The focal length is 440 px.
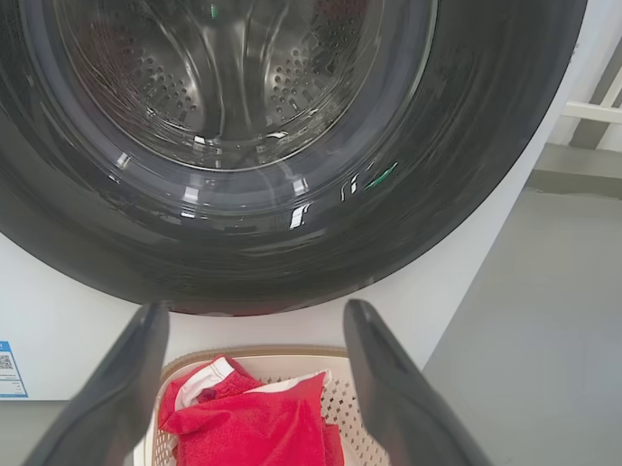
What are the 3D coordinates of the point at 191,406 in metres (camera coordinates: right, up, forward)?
(-0.135, -0.198, 0.472)

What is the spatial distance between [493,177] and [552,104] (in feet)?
0.251

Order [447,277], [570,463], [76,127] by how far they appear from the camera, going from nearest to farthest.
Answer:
[76,127] → [447,277] → [570,463]

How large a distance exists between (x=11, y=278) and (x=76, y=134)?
0.606ft

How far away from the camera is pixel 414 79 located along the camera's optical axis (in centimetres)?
41.3

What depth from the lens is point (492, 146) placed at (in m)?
0.415

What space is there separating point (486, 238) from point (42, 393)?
0.560 m

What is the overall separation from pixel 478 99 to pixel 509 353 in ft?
2.312

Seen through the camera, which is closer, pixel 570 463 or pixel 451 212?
pixel 451 212

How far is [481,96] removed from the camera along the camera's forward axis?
0.405 meters

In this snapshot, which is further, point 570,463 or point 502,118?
point 570,463

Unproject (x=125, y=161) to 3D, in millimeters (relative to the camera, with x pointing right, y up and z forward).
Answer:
(-167, 65, 383)

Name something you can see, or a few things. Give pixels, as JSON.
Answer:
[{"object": "steel drum", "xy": [218, 64]}]

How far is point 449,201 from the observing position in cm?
44.2

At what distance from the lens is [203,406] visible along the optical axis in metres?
0.469

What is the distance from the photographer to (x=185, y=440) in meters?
0.457

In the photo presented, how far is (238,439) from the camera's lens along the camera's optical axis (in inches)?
16.97

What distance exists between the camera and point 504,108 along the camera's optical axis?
40.2 centimetres
